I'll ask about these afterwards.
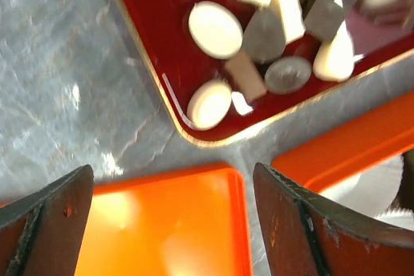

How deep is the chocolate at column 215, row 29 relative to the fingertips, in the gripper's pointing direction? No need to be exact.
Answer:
Around 4 inches
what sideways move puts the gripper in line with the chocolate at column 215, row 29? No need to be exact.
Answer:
1 inch right
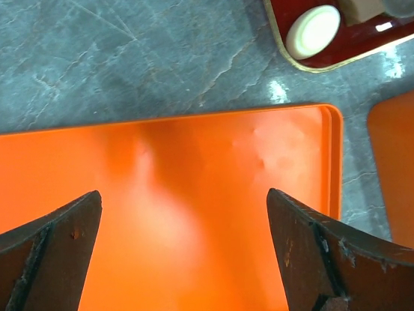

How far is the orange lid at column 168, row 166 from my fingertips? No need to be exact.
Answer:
Around 3 inches
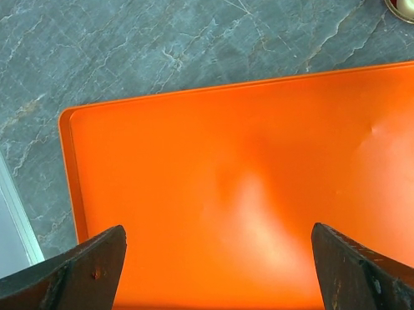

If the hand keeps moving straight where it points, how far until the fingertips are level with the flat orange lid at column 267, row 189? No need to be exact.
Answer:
Around 4 inches
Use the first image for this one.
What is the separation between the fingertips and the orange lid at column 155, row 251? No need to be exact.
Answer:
Around 6 inches
